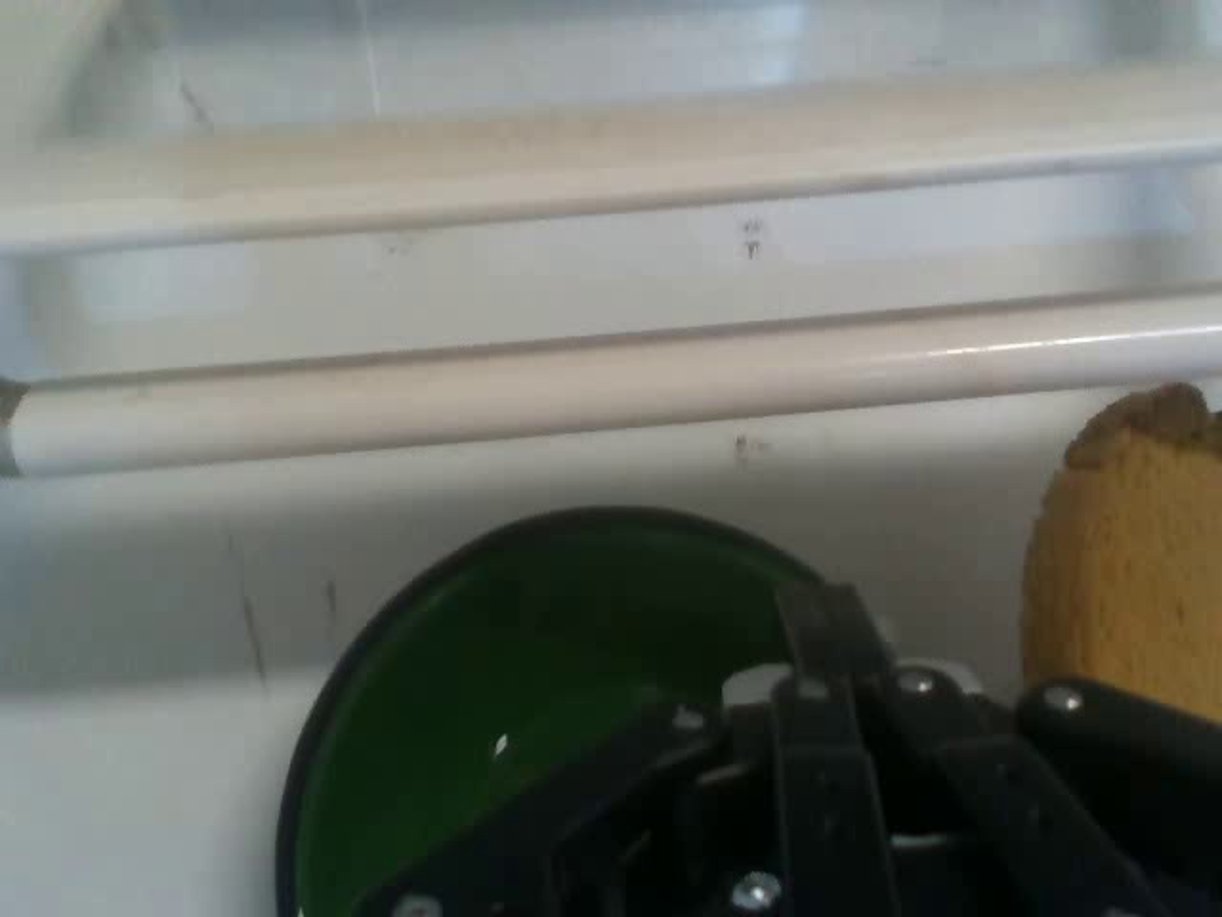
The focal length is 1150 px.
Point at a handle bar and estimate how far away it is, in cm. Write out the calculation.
Pixel: (573, 383)
Opposite edges: (615, 345), (621, 427)
Size in pixels = sqrt((621 - 615)^2 + (427 - 345)^2) = 82 px
True size: about 1.6 cm
Depth = focal length * true size / size in pixels = 1150 * 1.6 / 82 = 22.4 cm
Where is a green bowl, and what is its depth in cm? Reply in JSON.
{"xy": [518, 669], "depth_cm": 32.1}
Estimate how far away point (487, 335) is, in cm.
36.2
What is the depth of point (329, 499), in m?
0.348
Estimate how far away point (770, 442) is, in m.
0.354
